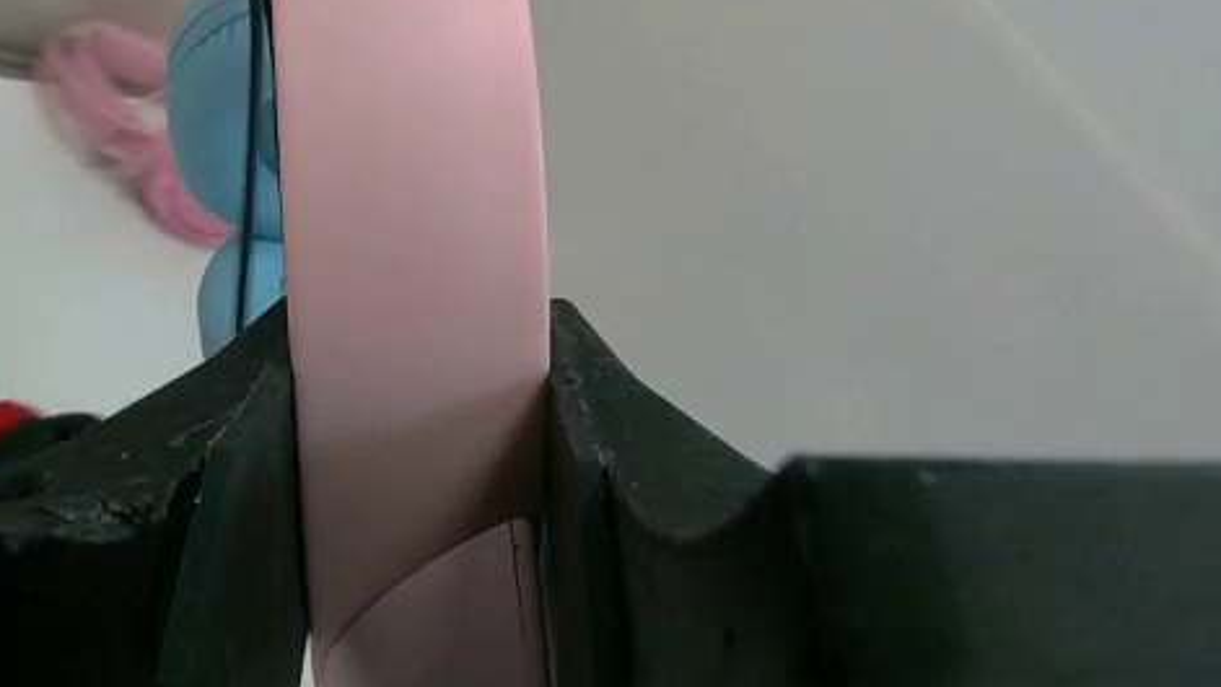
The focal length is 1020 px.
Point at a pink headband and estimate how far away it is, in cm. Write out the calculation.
Location: (410, 219)
Endpoints: (283, 199), (545, 187)
Apparent size = sqrt((545 - 283)**2 + (199 - 187)**2) = 262 px
True size ~ 2.8 cm
Distance = focal length * true size / apparent size = 1020 * 2.8 / 262 = 10.9 cm
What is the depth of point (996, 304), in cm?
70.7
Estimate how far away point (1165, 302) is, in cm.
65.3
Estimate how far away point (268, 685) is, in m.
0.097
